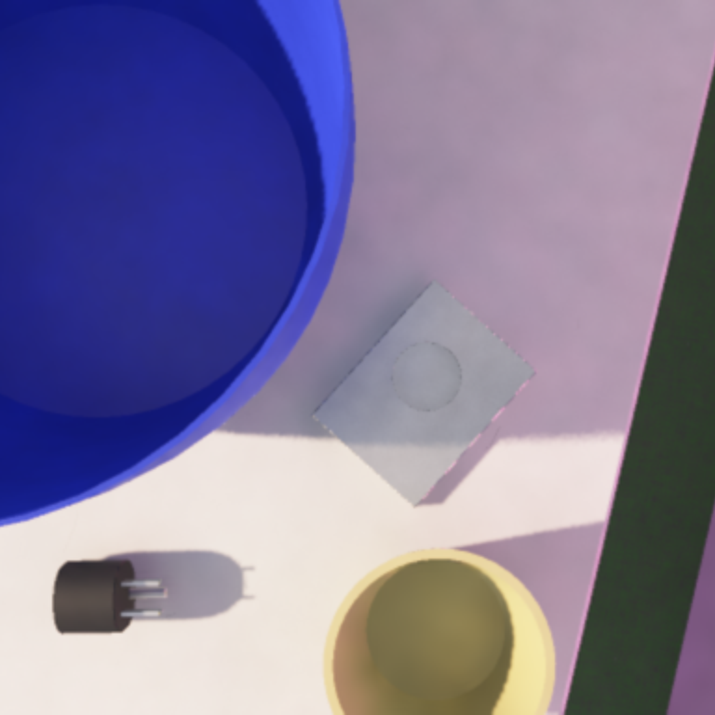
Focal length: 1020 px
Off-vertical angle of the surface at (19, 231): 90°
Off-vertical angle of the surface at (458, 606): 90°
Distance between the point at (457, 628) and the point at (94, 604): 15.7 centimetres
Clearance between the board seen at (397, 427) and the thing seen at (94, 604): 9.6 centimetres
